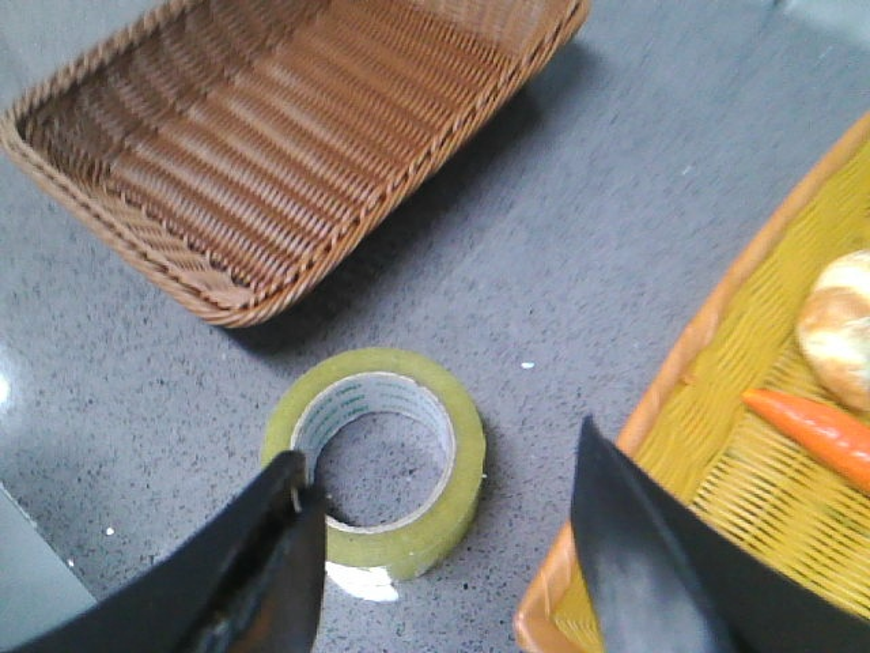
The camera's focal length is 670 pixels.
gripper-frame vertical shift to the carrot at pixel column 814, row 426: down: 103 millimetres
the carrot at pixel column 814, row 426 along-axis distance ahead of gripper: 202 millimetres
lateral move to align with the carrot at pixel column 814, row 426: right: 189 millimetres
